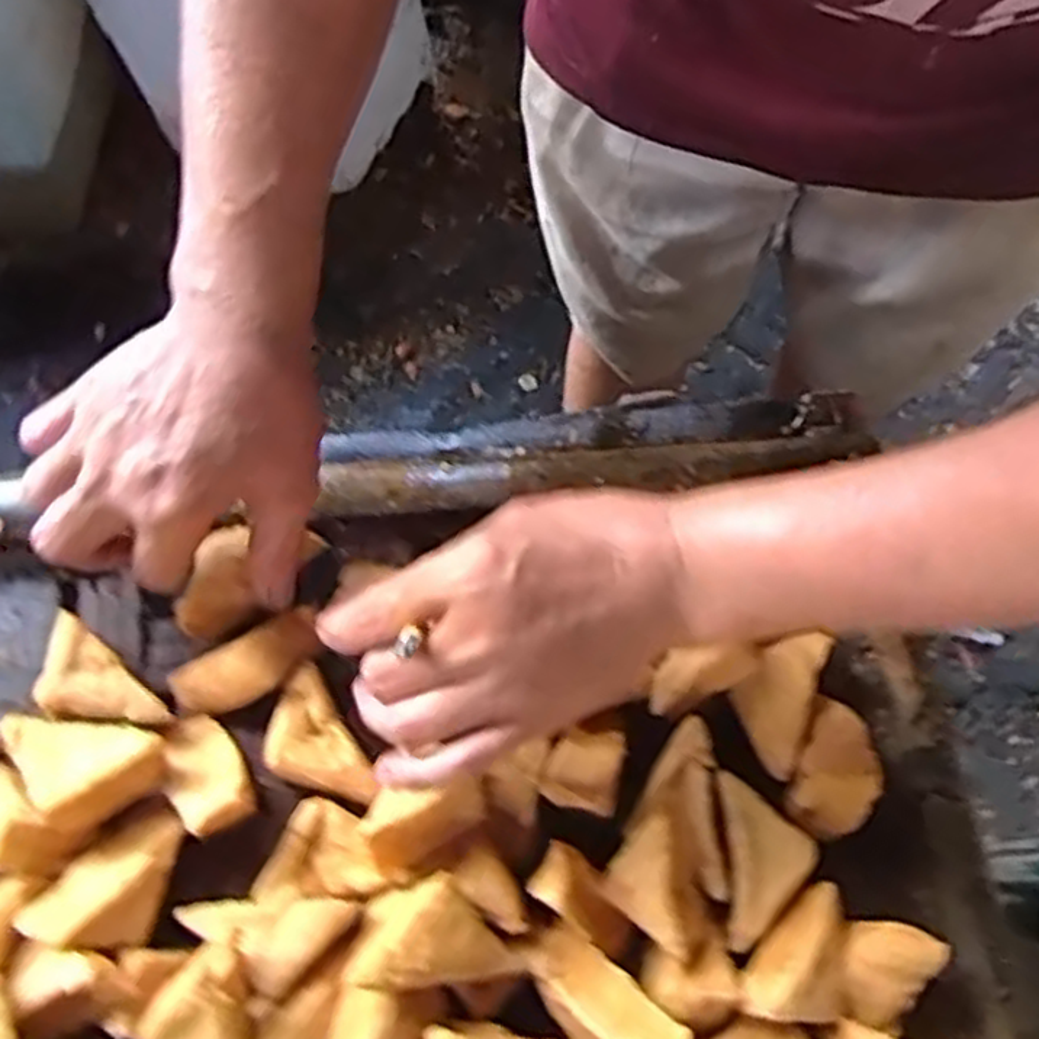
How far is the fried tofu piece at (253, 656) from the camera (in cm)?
45.1
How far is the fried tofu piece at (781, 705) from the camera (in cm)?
45.9
